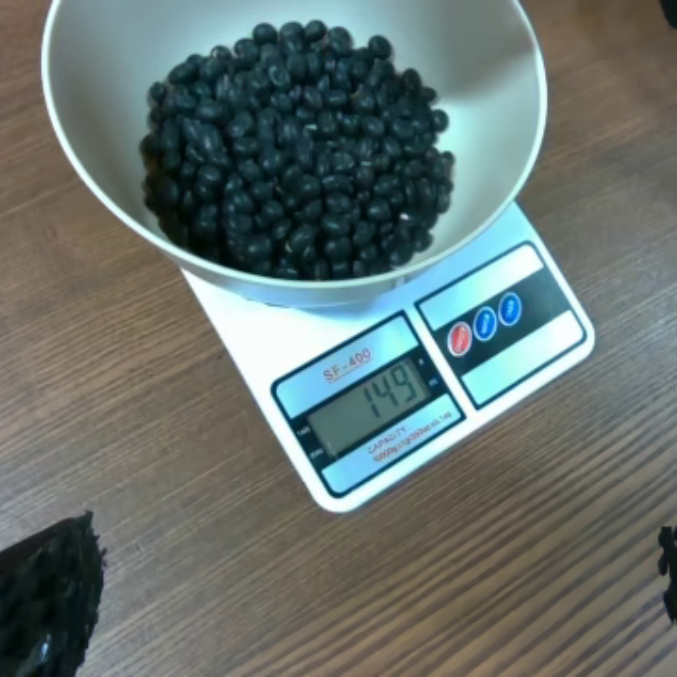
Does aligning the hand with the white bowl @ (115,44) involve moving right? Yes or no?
No.
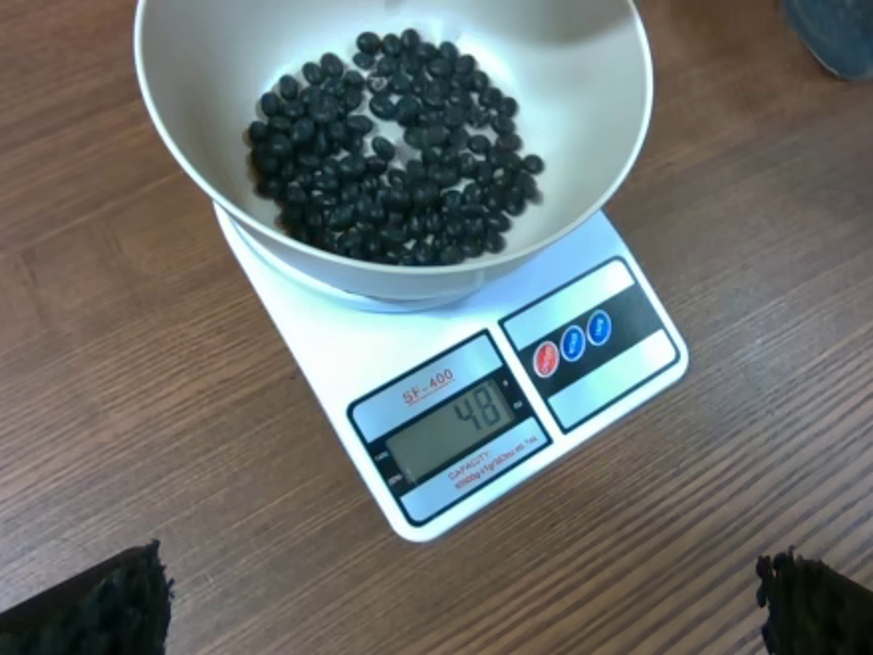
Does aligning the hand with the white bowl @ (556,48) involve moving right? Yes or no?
Yes.
